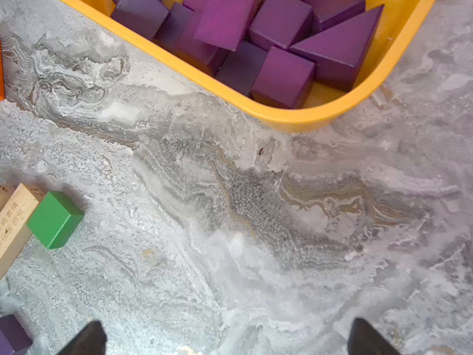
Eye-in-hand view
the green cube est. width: 33 mm
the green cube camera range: 221 mm
